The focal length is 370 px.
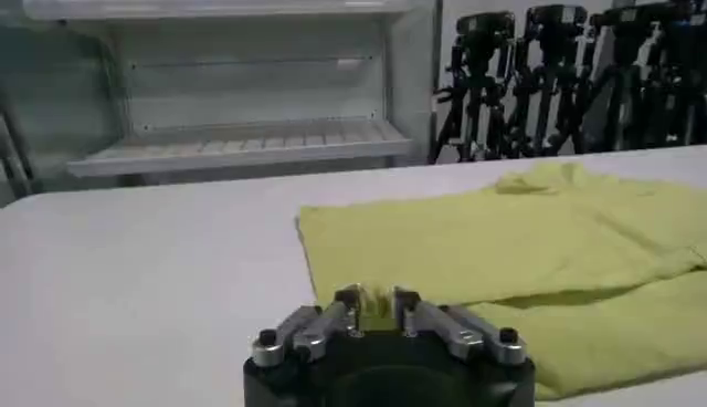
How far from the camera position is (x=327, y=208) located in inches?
17.39

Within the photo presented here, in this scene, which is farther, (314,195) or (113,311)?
(314,195)

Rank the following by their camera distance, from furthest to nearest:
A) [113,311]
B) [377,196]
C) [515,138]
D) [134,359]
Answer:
[515,138]
[377,196]
[113,311]
[134,359]

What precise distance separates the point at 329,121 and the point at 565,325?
3.736 feet

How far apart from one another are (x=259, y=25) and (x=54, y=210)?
0.945 metres

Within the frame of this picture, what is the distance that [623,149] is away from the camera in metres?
1.230

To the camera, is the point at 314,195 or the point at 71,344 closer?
the point at 71,344

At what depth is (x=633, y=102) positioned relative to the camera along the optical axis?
1248mm

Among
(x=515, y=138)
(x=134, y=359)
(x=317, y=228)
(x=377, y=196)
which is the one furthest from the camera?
(x=515, y=138)

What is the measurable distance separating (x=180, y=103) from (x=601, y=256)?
1.288m

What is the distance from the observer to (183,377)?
0.221 meters

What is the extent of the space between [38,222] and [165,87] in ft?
3.017

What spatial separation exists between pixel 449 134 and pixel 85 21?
3.891 ft

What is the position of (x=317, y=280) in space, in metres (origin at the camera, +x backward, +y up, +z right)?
(-0.308, -0.061, -0.031)

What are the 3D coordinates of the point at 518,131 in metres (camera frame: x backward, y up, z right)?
(-1.198, 0.254, 0.541)

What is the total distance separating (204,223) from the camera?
42.2cm

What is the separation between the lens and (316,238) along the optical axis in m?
0.377

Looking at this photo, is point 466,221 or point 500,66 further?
point 500,66

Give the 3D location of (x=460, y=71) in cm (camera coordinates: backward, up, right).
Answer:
(-119.8, 45.1, 34.8)

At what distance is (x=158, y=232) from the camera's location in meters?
0.404

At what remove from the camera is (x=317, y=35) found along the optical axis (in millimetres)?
1232

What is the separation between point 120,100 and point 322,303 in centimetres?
126.0

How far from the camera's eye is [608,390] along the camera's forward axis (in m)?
0.204
